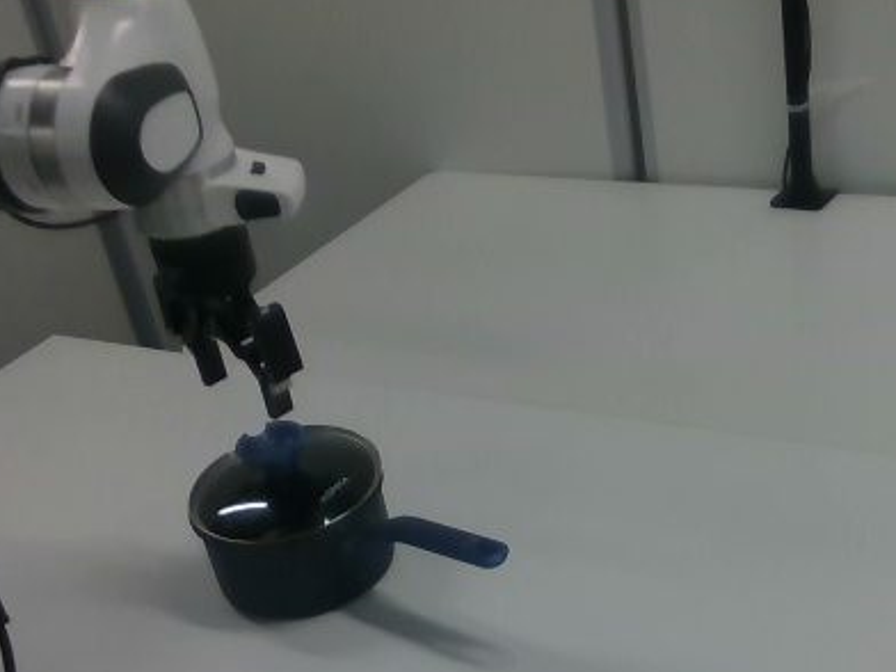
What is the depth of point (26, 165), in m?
0.917
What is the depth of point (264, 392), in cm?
112.7
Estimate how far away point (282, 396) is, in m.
1.133
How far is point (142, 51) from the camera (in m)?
0.942
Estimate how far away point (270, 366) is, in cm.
109.4
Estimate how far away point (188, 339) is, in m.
1.168
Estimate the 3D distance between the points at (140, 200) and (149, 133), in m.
0.048
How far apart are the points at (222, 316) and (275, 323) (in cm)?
5.1
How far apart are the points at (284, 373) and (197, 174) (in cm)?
16.9
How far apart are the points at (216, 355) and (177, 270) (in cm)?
13.6
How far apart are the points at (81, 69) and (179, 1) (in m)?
0.099
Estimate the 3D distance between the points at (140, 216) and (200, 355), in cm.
16.7
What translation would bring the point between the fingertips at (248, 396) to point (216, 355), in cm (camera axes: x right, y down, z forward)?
-3.1, -3.6, 1.5
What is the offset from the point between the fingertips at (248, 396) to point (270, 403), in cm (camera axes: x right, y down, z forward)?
2.9, 0.8, -4.2
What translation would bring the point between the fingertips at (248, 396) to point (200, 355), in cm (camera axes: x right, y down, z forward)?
-4.1, -3.5, 0.2
